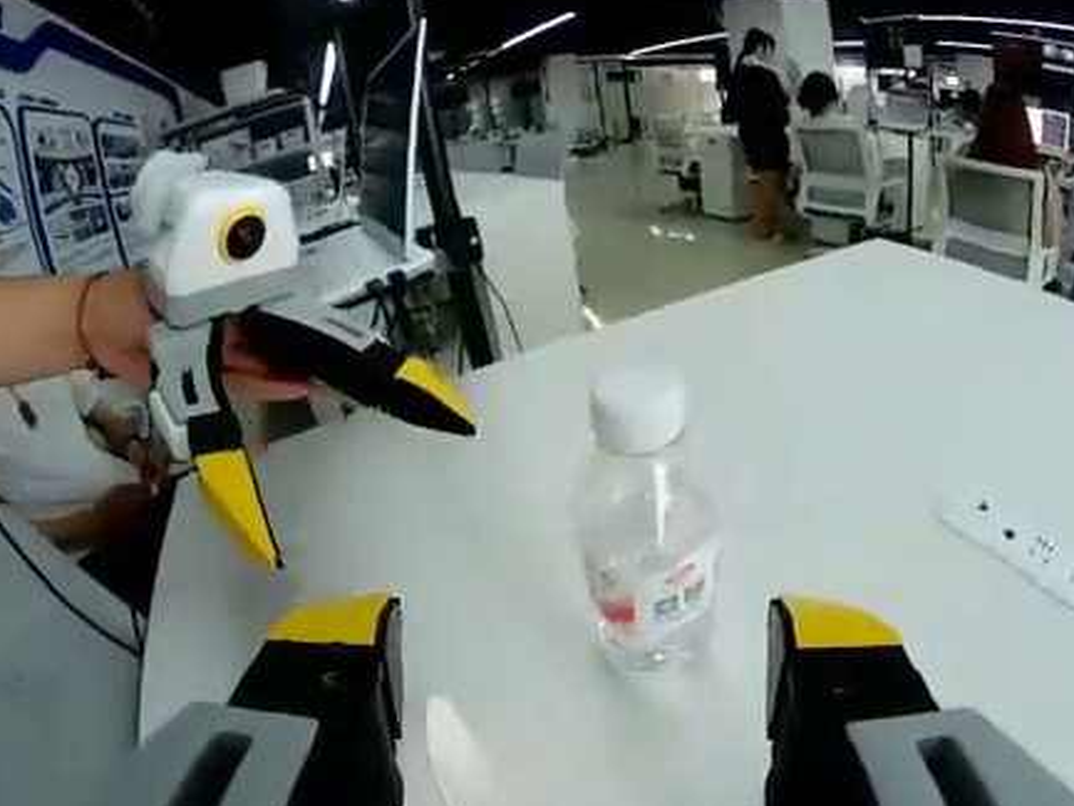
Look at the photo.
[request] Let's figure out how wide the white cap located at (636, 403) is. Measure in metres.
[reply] Probably around 0.032 metres.
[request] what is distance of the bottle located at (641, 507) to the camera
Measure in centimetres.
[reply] It's roughly 18.1 centimetres from the lens.
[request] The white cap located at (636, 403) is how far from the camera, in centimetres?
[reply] Looks like 16.9 centimetres.
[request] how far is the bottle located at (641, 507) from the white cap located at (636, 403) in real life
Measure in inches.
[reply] Approximately 1.6 inches.
